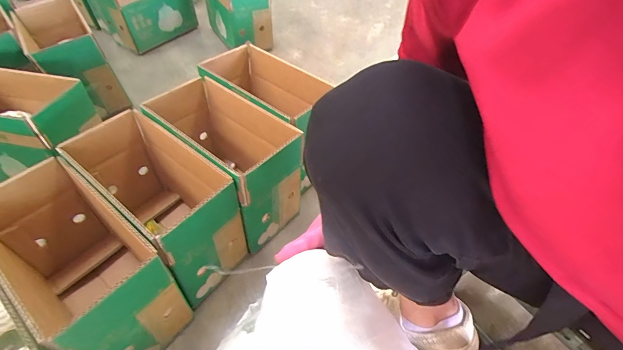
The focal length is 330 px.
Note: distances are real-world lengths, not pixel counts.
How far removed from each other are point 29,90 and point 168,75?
0.380m

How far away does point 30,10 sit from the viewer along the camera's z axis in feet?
2.703

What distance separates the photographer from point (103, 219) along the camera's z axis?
647 mm

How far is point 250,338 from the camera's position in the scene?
1.465 ft

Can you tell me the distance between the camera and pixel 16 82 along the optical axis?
688 millimetres

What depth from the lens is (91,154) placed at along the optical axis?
1.895 ft

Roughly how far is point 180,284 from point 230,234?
10.7cm

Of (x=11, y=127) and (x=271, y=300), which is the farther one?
(x=11, y=127)

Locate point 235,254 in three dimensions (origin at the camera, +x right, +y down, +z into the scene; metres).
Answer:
(-0.138, 0.145, 0.607)

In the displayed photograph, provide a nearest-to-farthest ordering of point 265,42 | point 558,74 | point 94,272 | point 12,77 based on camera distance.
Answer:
1. point 558,74
2. point 94,272
3. point 12,77
4. point 265,42

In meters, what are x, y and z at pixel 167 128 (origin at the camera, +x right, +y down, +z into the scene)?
(-0.244, -0.079, 0.564)

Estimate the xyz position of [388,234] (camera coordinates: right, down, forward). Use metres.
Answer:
(0.053, 0.041, 0.228)

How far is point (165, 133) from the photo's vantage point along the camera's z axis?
0.567m

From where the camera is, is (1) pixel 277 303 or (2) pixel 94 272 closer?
(1) pixel 277 303

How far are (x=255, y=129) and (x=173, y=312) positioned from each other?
1.119 ft

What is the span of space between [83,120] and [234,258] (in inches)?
16.65

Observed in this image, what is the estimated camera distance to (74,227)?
1.995ft

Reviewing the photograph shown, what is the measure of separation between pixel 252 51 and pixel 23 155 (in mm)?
512

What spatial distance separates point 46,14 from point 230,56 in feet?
1.831

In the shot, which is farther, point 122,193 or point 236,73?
point 236,73

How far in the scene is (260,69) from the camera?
30.80 inches

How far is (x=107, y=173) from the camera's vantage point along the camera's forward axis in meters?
0.621

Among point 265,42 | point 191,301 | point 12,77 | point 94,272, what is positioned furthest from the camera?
point 265,42
